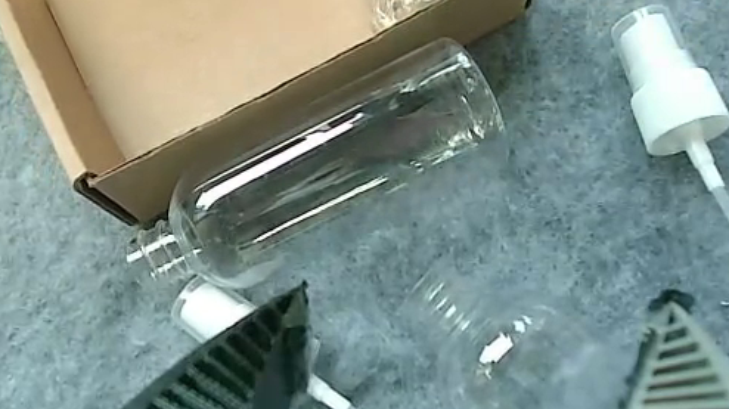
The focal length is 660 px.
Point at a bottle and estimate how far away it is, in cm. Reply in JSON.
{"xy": [422, 110], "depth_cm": 18.9}
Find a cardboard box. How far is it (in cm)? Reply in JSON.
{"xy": [176, 14], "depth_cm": 24.0}
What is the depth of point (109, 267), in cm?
21.6
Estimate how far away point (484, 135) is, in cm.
20.7
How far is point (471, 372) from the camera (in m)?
0.191
